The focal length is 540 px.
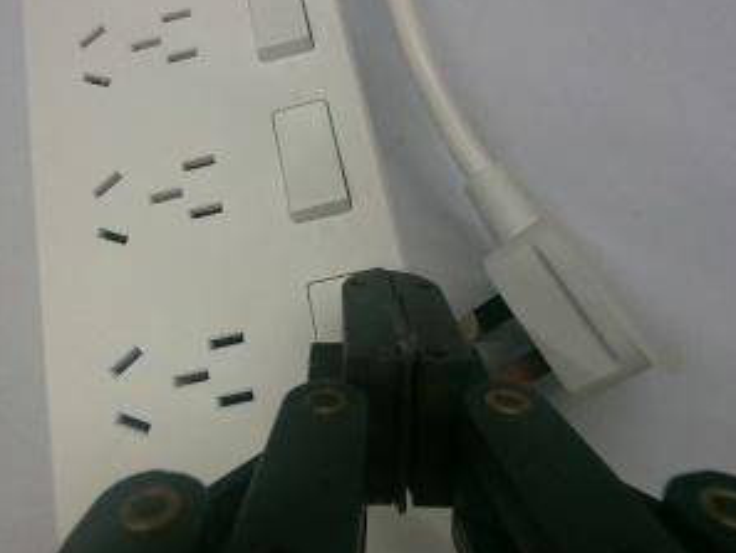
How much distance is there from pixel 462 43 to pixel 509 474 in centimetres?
13.6

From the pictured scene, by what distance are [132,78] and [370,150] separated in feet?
0.21

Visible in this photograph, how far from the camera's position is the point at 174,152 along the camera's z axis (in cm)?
12.9

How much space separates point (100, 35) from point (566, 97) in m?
0.13

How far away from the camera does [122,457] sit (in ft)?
0.31

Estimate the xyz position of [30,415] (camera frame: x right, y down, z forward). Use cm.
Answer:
(-9.2, 3.8, 14.0)

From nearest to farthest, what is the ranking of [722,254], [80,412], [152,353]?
[80,412], [152,353], [722,254]

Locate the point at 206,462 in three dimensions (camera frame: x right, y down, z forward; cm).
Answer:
(-2.9, 3.3, 9.4)

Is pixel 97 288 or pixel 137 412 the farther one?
pixel 97 288

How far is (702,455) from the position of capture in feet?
0.42

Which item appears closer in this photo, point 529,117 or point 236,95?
point 236,95

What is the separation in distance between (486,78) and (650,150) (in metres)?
0.05

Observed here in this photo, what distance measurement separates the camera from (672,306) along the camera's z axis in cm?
13.7

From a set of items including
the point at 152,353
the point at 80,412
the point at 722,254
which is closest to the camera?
the point at 80,412

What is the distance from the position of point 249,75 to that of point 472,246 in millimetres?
71

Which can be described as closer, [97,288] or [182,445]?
[182,445]

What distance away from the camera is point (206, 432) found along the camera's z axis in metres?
0.11

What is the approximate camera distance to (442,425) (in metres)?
0.07

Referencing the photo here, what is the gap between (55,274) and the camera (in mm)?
124

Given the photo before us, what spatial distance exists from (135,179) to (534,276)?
95 mm

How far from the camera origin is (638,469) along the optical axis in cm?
12.8

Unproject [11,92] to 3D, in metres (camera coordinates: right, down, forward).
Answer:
(-0.115, -0.059, 0.167)

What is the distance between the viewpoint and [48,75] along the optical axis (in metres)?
0.14
